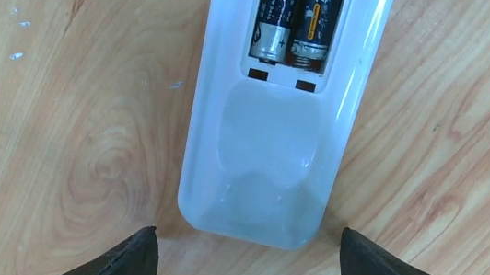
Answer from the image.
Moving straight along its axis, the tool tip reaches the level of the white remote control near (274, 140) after 0.8 cm.
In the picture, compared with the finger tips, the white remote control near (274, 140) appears higher.
